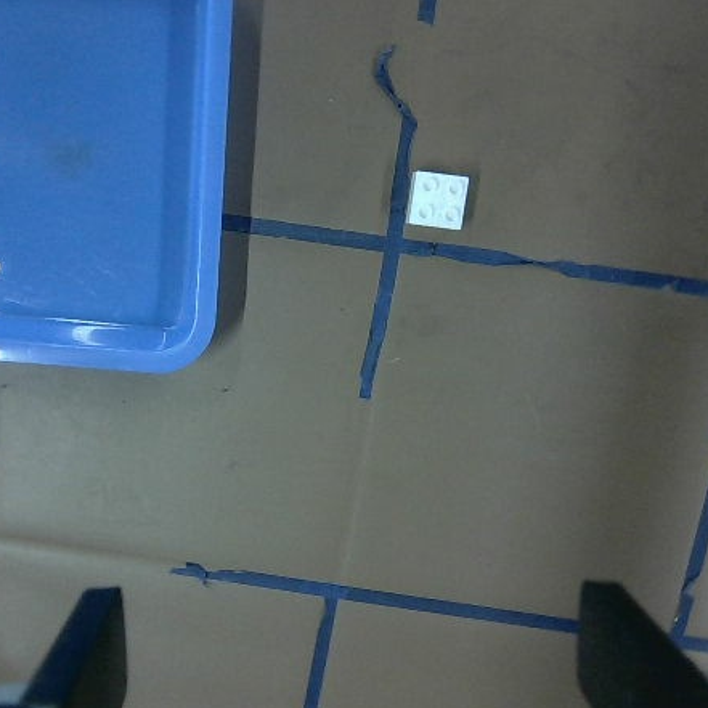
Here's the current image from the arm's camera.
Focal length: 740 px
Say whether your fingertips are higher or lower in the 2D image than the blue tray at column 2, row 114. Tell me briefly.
The fingertips are lower in the 2D image.
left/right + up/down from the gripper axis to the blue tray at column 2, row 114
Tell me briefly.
You'd move 19.6 cm to the left and 16.6 cm up.
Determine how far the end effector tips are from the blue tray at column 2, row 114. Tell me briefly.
roughly 41.4 cm
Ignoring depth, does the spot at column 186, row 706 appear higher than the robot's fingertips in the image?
No.
